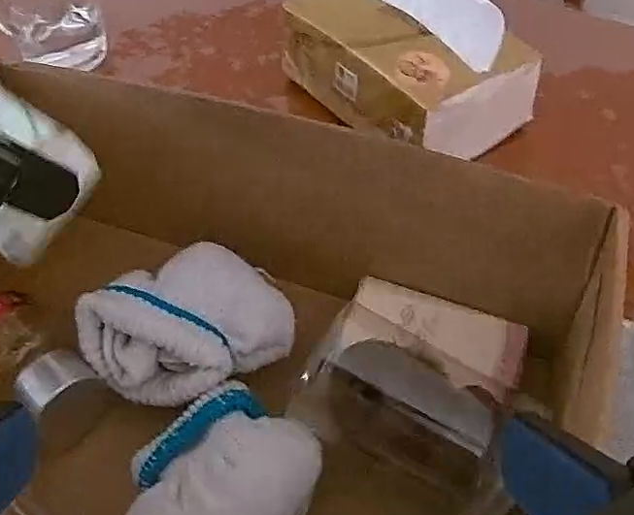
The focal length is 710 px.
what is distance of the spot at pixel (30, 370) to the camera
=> 10.9in.
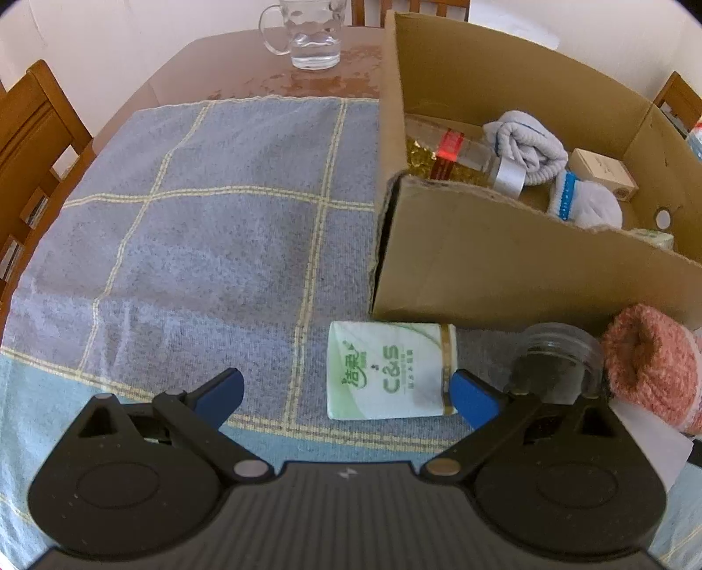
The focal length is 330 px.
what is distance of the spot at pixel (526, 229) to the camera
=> 3.6in.
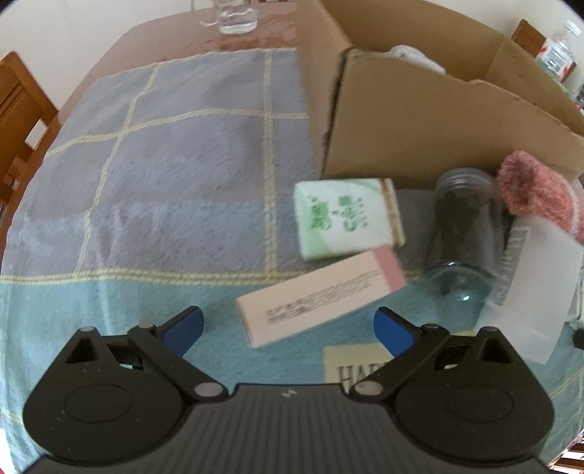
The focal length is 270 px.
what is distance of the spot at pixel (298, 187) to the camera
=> 6.3in.
